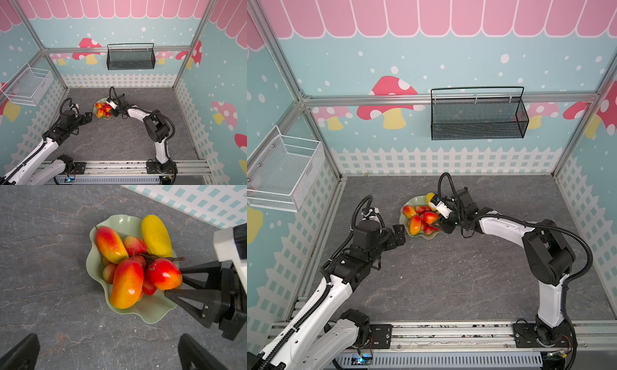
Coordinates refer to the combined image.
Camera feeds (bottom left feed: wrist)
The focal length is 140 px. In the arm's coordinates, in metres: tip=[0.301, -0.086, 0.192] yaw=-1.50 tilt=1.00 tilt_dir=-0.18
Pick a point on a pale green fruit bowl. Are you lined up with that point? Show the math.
Pale green fruit bowl: at (154, 315)
Where the gripper would land, going straight down: (67, 343)
Gap right in the image: about 0.149 m
Gap up in the image: about 0.044 m
Image right, in the arm's axes = (cos(yaw), sin(yaw)) = (cos(-1.50), sin(-1.50)) = (0.071, -0.997)
Image up, in the arm's axes = (-sin(yaw), cos(yaw)) = (0.997, 0.071)
Move = gap right * image right + gap up * image up = 0.149 * (0.071, -0.997) + 0.044 * (0.997, 0.071) = (0.054, -0.145) m
Goal = tip + move = (0.301, -0.086) + (0.054, -0.145) = (0.355, -0.231) m
Distance to move = sqrt(0.054^2 + (-0.145)^2) = 0.155 m
Lined up (within 0.02 m)? 0.155 >= 0.02, so no
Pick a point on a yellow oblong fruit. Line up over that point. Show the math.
Yellow oblong fruit: at (156, 236)
Where the gripper would land, going straight down: (67, 343)
Gap right in the image: about 0.152 m
Gap up in the image: about 0.190 m
Image right, in the arm's axes = (cos(yaw), sin(yaw)) = (cos(-1.50), sin(-1.50)) = (0.071, -0.997)
Image up, in the arm's axes = (-sin(yaw), cos(yaw)) = (0.997, 0.071)
Move = gap right * image right + gap up * image up = 0.152 * (0.071, -0.997) + 0.190 * (0.997, 0.071) = (0.200, -0.138) m
Goal = tip + move = (0.301, -0.086) + (0.200, -0.138) = (0.501, -0.224) m
Distance to move = sqrt(0.200^2 + (-0.138)^2) = 0.243 m
Already lined up (within 0.02 m)? 0.243 >= 0.02, so no
